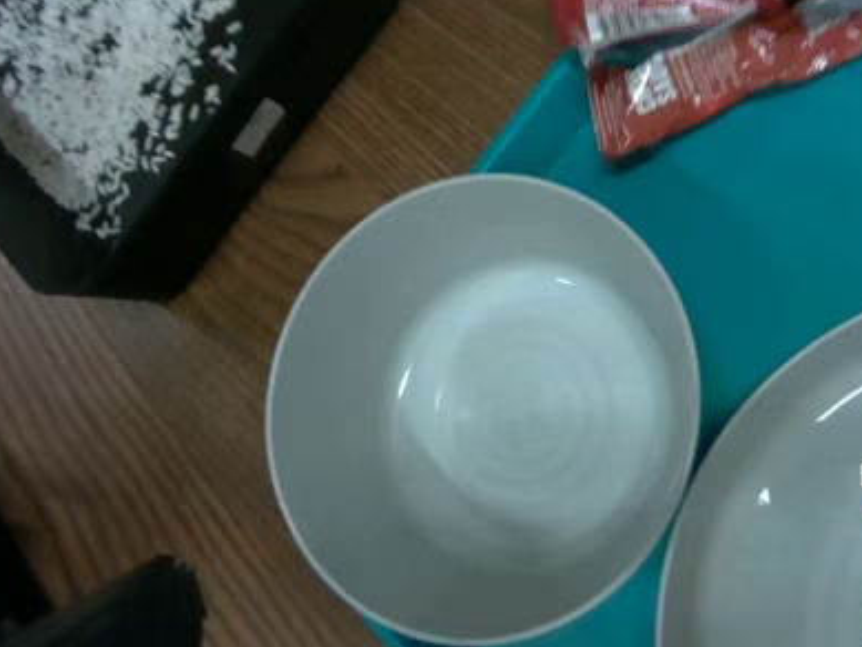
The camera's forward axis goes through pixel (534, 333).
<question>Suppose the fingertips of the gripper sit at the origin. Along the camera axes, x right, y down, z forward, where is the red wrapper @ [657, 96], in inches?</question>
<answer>(1.5, -4.2, 4.9)</answer>
